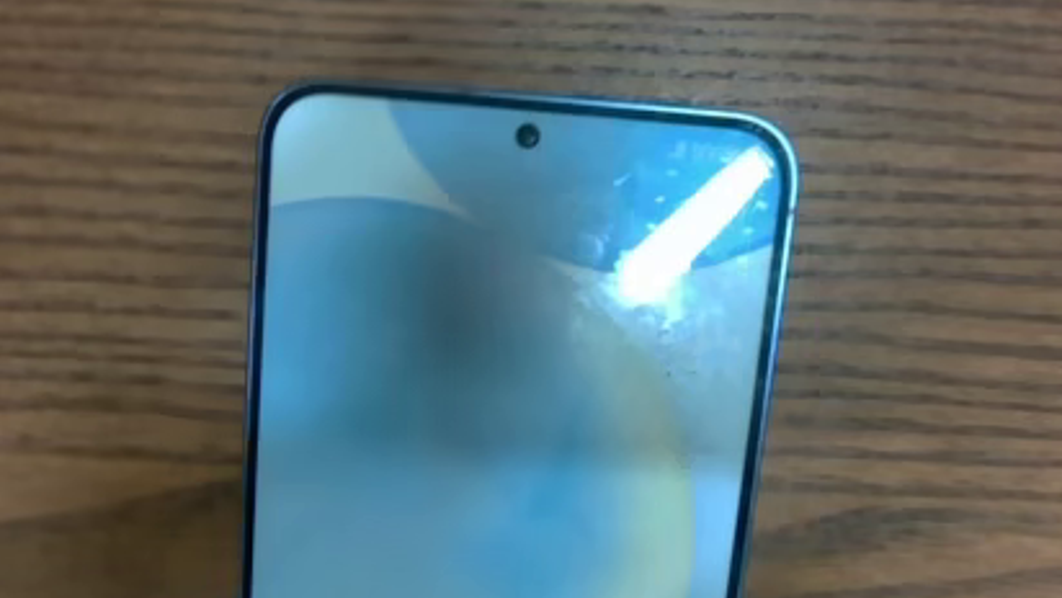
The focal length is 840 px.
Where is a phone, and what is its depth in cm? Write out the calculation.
Pixel: (521, 243)
Edge pixels: (245, 475), (752, 502)
Size in the image = sqrt((752 - 245)^2 + (502 - 475)^2) = 508 px
Physical size ≈ 7.5 cm
Depth = focal length * physical size / size in the image = 840 * 7.5 / 508 = 12.4 cm
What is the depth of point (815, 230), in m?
0.126
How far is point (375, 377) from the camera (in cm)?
12.0
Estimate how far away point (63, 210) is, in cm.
12.6
